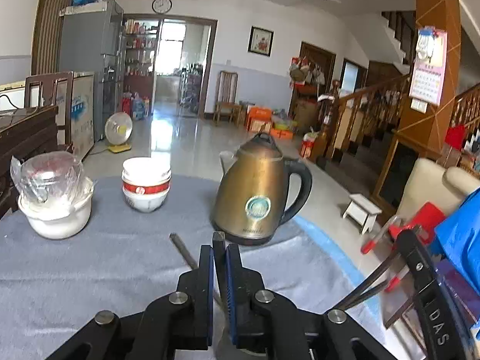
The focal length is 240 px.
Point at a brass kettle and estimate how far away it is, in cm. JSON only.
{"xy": [248, 212], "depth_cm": 47.1}
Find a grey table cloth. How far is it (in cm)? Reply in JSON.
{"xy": [35, 290], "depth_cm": 29.7}
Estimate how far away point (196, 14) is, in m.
3.51
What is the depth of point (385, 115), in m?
2.80
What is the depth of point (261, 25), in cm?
376.4
